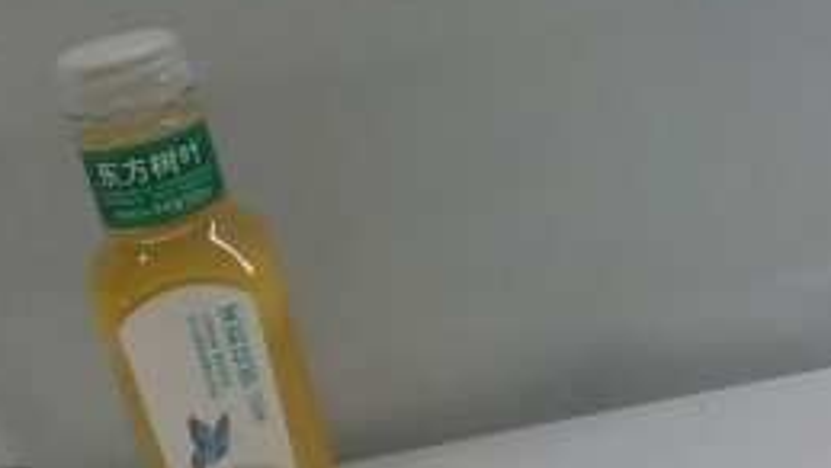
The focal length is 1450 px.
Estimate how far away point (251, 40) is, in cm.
58.2
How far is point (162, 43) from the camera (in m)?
0.486
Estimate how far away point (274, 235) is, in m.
0.612
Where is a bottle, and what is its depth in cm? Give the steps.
Pixel: (187, 274)
Edges: (110, 349), (288, 296)
Span in pixels = √((288 - 110)² + (349 - 296)²) = 186 px
Real span ≈ 6.1 cm
Distance = focal length × real span / span in pixels = 1450 × 6.1 / 186 = 47.6 cm
